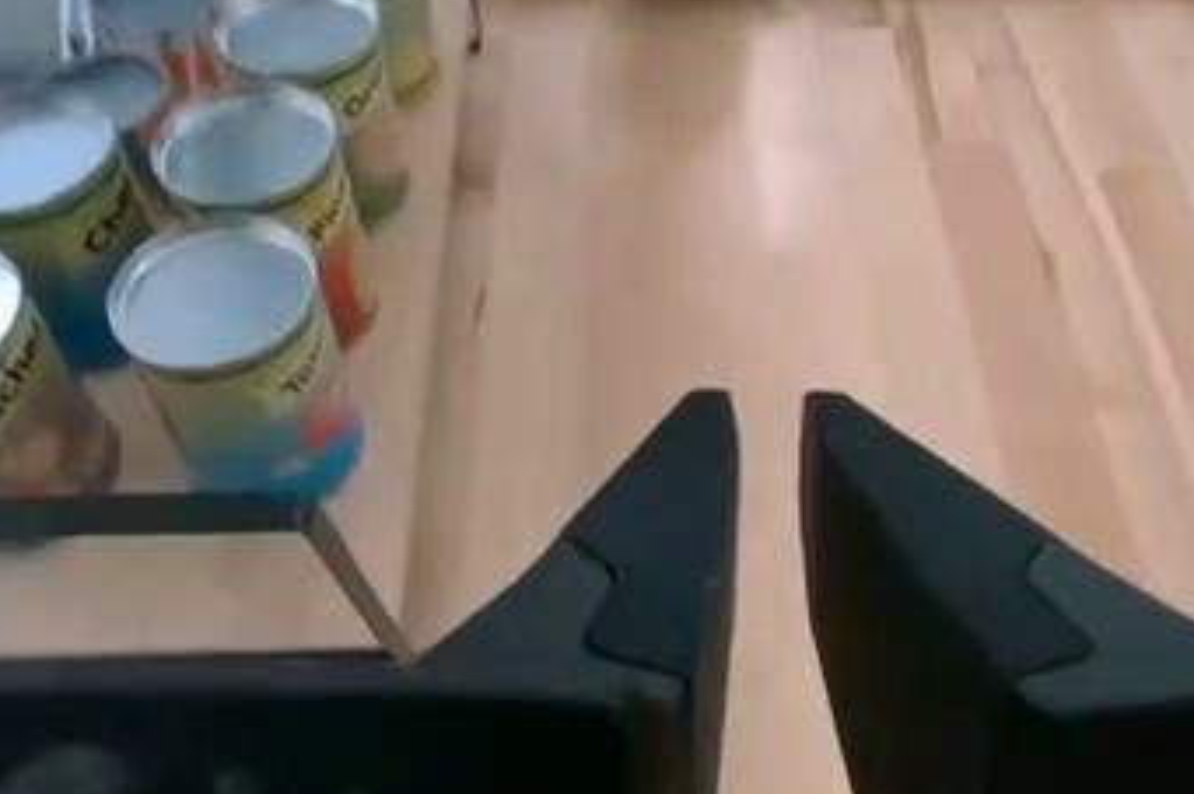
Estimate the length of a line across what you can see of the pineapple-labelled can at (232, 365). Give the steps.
Physical span ≈ 6.1 cm
Edge pixels: (149, 389), (334, 337)
Span in the image = √((334 - 149)² + (389 - 337)²) = 192 px
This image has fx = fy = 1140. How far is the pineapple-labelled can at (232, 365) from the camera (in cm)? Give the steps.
Depth = focal length · physical span / span in the image = 1140 · 6.1 / 192 = 36.2 cm
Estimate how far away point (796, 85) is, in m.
0.69
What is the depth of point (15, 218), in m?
0.41
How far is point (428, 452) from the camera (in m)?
0.50
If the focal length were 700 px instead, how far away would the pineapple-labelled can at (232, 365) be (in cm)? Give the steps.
Depth = focal length · physical span / span in the image = 700 · 6.1 / 192 = 22.2 cm
